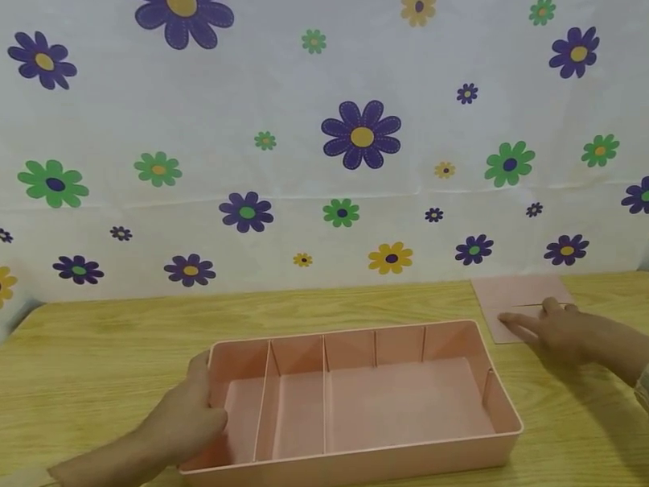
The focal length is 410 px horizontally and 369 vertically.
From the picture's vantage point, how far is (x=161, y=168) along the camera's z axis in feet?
1.805

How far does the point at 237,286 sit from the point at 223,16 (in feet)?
1.294

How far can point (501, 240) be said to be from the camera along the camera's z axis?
1.991 feet

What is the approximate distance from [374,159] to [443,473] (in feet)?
1.335

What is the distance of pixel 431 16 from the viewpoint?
0.439m

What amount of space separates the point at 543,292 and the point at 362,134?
1.301ft

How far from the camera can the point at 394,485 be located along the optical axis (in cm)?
39.8

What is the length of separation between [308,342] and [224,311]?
0.197m

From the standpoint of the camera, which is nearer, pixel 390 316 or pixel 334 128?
pixel 334 128

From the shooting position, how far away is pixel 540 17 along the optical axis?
0.434 m

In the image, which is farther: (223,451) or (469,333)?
(469,333)

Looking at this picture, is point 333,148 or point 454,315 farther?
point 454,315

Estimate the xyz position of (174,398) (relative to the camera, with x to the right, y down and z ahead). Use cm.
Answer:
(-13.6, 15.9, 40.4)

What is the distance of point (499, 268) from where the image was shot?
63.3 centimetres

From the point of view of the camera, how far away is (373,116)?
19.55 inches

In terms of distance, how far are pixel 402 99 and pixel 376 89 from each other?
3.3 centimetres

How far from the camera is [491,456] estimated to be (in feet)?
1.314

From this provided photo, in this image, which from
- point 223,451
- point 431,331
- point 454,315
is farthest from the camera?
point 454,315

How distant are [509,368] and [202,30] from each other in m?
0.558

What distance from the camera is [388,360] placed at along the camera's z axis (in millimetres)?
516

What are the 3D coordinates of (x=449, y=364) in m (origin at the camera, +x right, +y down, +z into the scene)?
(0.160, 0.172, 0.506)

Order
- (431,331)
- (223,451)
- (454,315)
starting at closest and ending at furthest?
(223,451)
(431,331)
(454,315)

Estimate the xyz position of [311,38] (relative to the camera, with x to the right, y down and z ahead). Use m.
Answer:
(-0.012, -0.244, 0.453)
